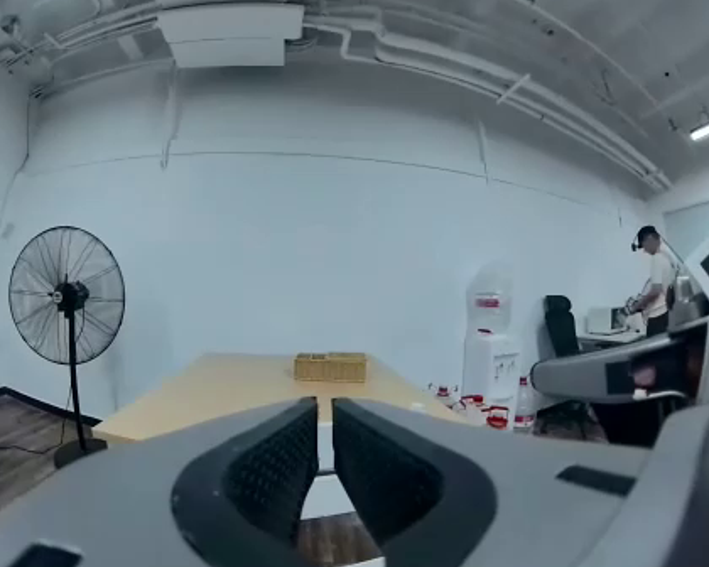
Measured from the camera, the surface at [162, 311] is 1.5 meters away.
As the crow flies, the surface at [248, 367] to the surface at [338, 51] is 2.8 meters.
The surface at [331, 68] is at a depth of 1.9 meters.
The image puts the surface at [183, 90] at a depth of 1.6 meters.
